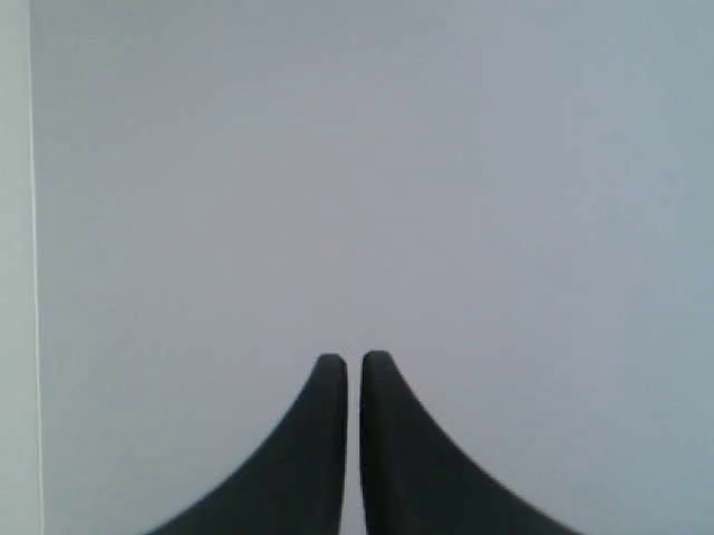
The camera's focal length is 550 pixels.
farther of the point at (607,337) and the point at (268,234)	the point at (268,234)
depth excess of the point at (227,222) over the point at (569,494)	18.4 cm
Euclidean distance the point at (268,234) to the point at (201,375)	25.4 cm
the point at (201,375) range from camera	85.4 cm
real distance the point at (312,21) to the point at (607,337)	54.9 cm
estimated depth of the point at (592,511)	60.8 cm
